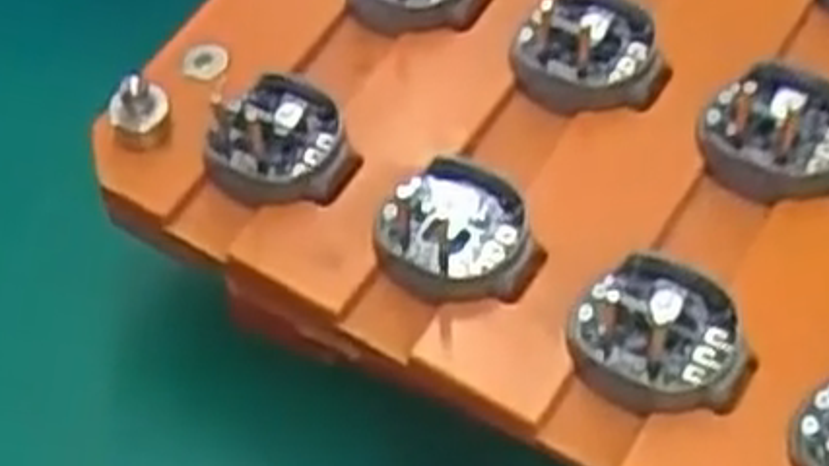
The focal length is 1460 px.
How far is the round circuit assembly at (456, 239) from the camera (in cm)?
26.0
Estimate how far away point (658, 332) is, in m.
0.241
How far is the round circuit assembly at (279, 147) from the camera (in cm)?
27.8
